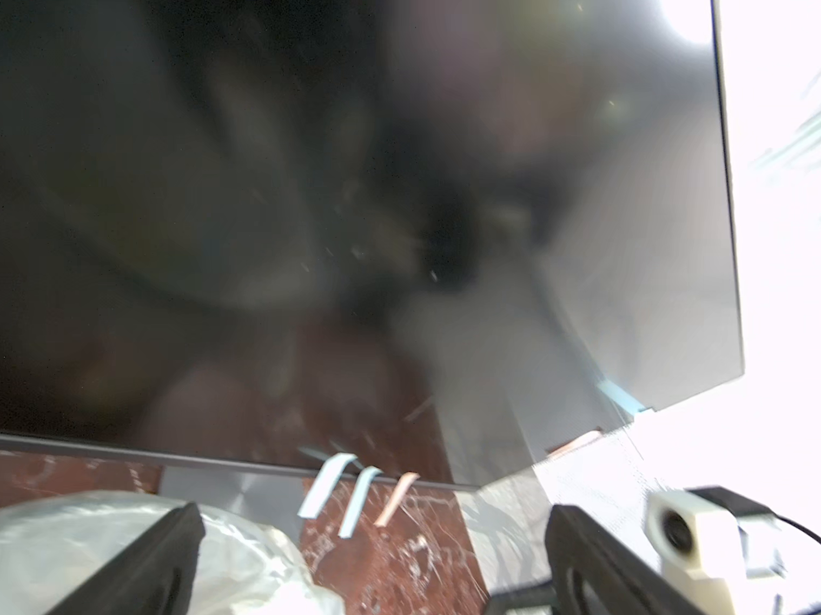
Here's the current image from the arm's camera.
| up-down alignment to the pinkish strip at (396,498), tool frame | down 11.3 inches |
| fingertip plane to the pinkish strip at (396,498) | 9.2 inches |
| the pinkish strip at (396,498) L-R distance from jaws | right 1.1 inches |
